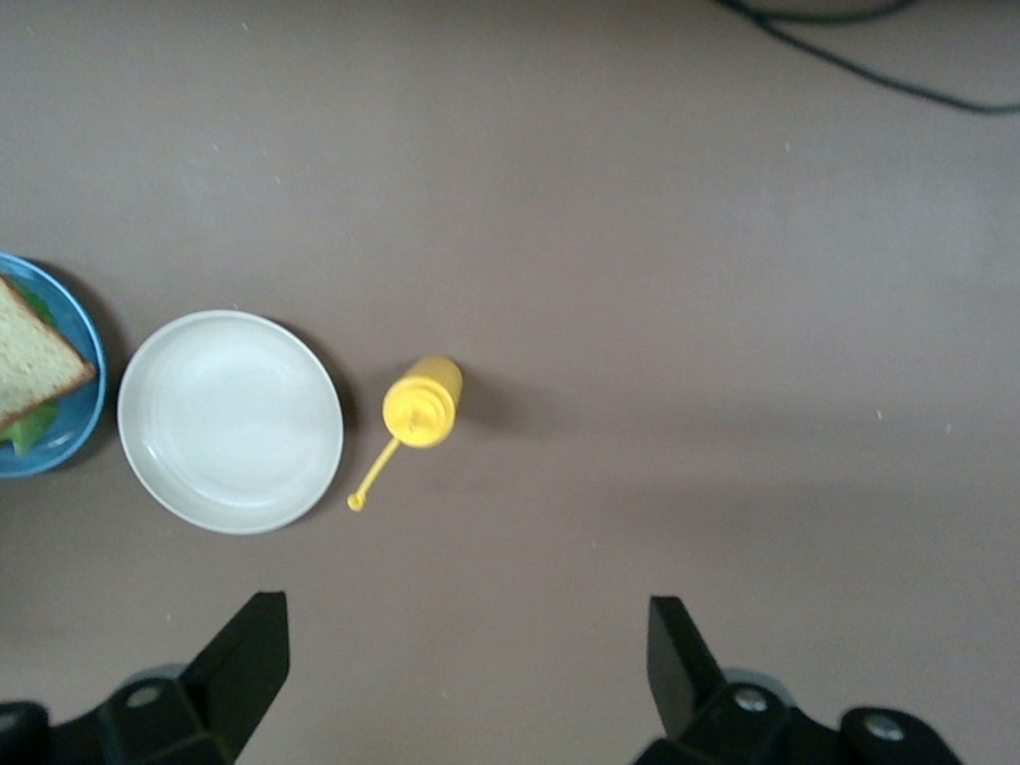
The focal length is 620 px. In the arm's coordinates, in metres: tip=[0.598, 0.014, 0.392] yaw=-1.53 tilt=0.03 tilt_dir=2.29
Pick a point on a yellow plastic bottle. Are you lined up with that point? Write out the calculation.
Yellow plastic bottle: pixel (419, 405)
Going straight down, the gripper lands at: (506, 394)
Gap right in the image ≈ -0.052 m
Gap up in the image ≈ 0.015 m
Image right, in the arm's axes = (cos(yaw), sin(yaw)) = (cos(-1.53), sin(-1.53)) = (0.041, -0.999)
Image up, in the arm's axes = (-sin(yaw), cos(yaw)) = (0.999, 0.041)
Move = gap right * image right + gap up * image up = -0.052 * (0.041, -0.999) + 0.015 * (0.999, 0.041) = (0.013, 0.053) m
Target = tip + move = (0.598, 0.014) + (0.013, 0.053) = (0.611, 0.067) m
Distance to move = sqrt(0.013^2 + 0.053^2) = 0.055 m
Lined up (within 0.02 m)? 0.055 >= 0.02, so no
